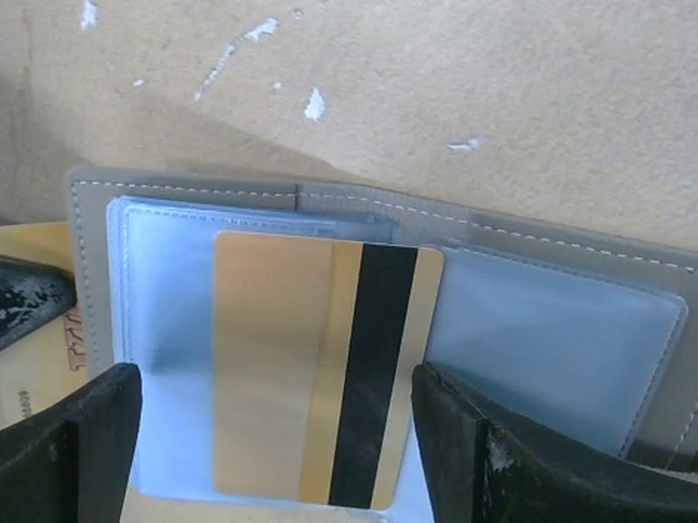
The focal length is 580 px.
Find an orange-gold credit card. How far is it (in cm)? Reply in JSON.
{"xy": [322, 320], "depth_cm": 14.5}
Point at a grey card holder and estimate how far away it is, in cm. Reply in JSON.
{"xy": [694, 382], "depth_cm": 12.4}
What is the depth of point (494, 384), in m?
0.139
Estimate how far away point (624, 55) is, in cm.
10.9
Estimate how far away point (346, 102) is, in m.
0.137
